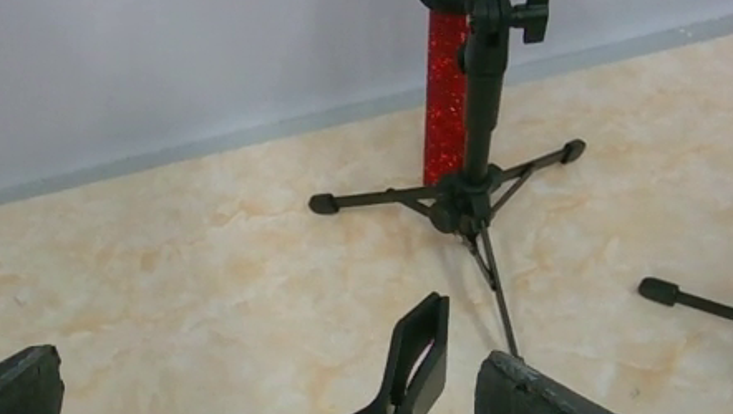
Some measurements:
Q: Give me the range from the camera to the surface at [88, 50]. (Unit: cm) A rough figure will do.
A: 51 cm
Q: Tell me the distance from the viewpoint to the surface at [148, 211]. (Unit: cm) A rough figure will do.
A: 55 cm
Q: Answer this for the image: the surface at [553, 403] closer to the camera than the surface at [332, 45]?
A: yes
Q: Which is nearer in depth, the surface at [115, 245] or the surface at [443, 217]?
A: the surface at [443, 217]
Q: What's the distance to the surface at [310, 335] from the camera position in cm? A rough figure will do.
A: 47 cm
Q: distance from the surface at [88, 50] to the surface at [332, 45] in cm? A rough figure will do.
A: 18 cm
